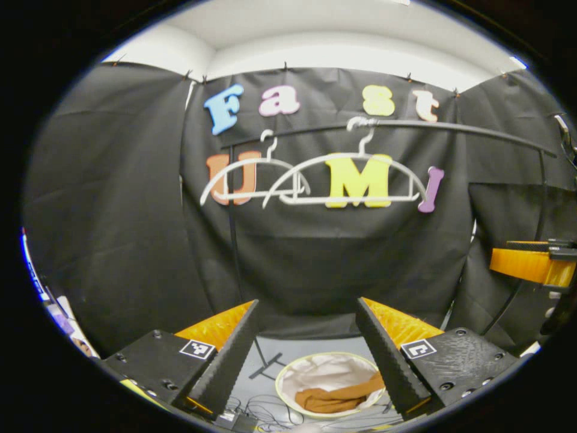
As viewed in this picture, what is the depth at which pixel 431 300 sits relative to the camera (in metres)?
0.85

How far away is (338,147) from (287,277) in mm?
777

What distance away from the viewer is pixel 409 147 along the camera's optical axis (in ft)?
2.45

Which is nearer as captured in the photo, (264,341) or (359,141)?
(359,141)

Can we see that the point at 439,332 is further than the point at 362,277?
No

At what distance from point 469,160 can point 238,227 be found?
1.31m

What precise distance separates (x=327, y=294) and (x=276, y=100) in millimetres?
1208

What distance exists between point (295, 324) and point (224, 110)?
150.2 centimetres

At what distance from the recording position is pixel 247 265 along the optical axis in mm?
986

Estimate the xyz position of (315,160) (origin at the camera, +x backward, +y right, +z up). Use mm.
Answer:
(-841, 115, 290)

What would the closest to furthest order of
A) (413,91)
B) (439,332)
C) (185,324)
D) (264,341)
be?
(439,332)
(413,91)
(185,324)
(264,341)

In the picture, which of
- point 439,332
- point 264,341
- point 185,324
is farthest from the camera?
point 264,341

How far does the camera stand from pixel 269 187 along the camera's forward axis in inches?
36.17

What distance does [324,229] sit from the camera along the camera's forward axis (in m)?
0.89

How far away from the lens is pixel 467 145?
2.088 ft

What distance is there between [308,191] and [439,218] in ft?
2.32

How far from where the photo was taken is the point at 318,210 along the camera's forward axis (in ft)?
2.90

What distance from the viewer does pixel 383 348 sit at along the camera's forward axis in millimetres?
72

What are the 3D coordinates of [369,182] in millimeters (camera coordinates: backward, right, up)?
(-823, 366, 180)

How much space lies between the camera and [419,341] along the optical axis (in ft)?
0.20

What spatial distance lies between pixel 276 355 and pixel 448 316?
1202 millimetres

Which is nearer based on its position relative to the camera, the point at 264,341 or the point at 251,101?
the point at 251,101

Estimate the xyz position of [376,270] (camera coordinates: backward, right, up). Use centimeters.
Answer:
(-90.1, 45.1, -32.1)
